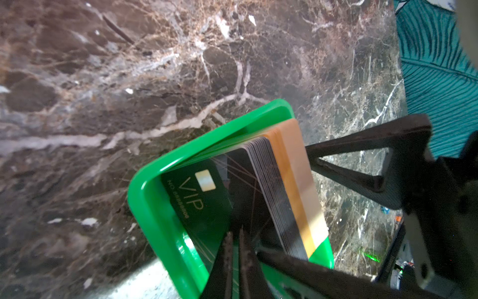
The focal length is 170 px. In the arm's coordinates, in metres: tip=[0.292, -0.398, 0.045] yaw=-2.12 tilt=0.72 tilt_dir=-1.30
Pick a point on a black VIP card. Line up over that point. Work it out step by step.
Black VIP card: at (199, 202)
Going straight down, the gripper lands at: (210, 221)
Error right in the image ~ -0.015 m
Error up in the image ~ 0.020 m
Image right, in the arm's axes = (cos(yaw), sin(yaw)) = (cos(-2.12), sin(-2.12)) = (-0.522, -0.853)
Image up, in the arm's axes = (-sin(yaw), cos(yaw)) = (0.853, -0.522)
Move = error right * image right + error up * image up = -0.015 * (-0.522, -0.853) + 0.020 * (0.853, -0.522) = (0.025, 0.002) m
Goal = tip + move = (0.292, -0.398) + (0.025, 0.002) = (0.317, -0.396) m
Distance to move = sqrt(0.025**2 + 0.002**2) = 0.025 m
Lined up before the move (within 0.02 m)? 0.025 >= 0.02, so no
